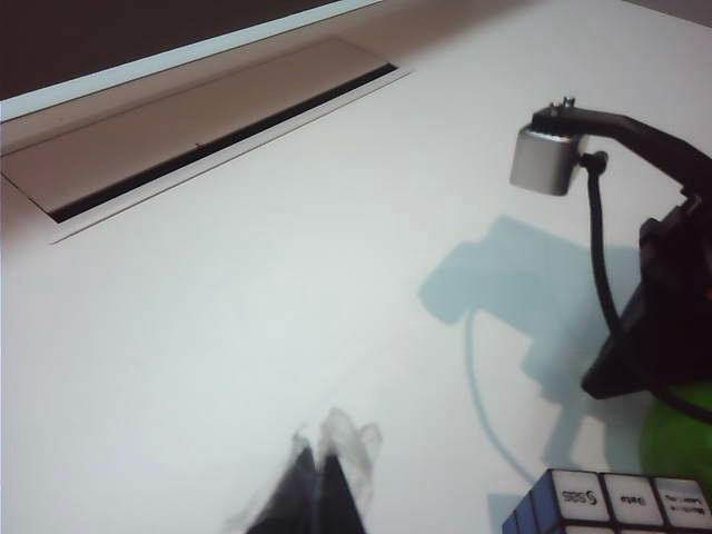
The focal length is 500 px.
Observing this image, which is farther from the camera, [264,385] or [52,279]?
[52,279]

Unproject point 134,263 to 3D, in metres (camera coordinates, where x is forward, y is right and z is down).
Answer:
(0.303, -0.138, -0.003)

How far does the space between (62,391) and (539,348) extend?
249mm

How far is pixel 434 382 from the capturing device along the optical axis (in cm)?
26.8

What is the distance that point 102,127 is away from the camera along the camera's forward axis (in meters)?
0.40

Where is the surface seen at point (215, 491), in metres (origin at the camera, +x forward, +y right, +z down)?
(0.217, -0.064, 0.095)

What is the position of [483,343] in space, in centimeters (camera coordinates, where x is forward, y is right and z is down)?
(29.0, 6.8, 4.3)

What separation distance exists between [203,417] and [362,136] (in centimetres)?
27.8

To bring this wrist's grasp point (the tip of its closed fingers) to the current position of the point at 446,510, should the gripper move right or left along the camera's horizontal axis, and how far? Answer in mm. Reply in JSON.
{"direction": "right", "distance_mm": 45}

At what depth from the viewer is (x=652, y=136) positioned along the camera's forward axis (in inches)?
7.62

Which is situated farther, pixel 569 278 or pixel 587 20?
pixel 587 20

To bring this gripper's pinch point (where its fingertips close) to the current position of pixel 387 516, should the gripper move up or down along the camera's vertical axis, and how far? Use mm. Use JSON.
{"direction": "down", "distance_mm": 69}

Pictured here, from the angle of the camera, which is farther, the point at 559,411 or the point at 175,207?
the point at 175,207

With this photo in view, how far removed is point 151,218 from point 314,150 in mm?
141

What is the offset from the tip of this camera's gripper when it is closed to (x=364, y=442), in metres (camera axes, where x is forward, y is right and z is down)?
(0.145, 0.009, 0.045)

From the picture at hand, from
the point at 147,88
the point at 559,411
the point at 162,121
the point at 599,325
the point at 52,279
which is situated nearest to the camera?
the point at 559,411

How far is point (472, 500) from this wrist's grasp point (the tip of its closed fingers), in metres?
0.16

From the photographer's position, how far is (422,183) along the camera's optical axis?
396 mm

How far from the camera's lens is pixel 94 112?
412mm

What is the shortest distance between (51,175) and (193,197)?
0.10 metres

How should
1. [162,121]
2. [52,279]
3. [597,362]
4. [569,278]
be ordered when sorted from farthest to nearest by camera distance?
[162,121] → [569,278] → [52,279] → [597,362]

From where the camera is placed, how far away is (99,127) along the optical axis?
1.304 feet

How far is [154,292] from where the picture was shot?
0.950 ft

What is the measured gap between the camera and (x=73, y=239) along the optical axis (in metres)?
0.31

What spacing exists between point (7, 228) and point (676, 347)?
367mm

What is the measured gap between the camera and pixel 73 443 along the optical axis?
0.736 feet

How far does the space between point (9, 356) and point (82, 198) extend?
126 mm
